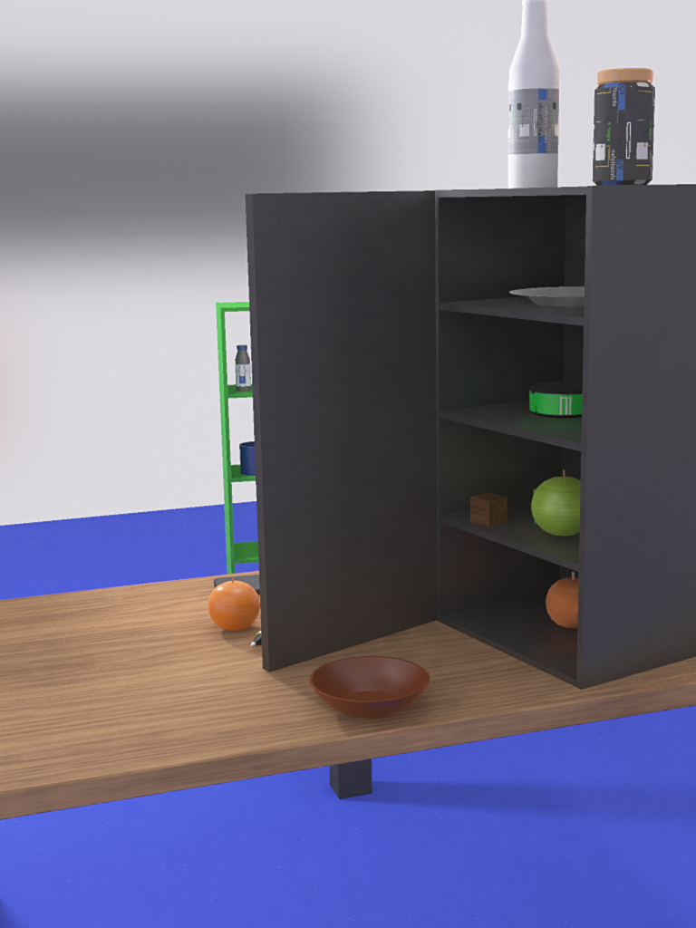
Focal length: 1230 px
Prompt: which of the jar seen at (623, 127) and point (363, 633) does the camera see from farther away
Response: point (363, 633)

Prompt: How far away does the bottle seen at (534, 104) sit from the point where this was shot, in feet? No need to be exact. Say it as you would aloud.
Response: five feet

Prompt: How far back from the lens is the bowl seen at (369, 685), in feet? No need to be exact. Say it as you would aloud.
Response: five feet

Prompt: Find the depth of the cube seen at (488, 509). (in feet) No need to be exact. Say it as you would aloud.
Response: five feet

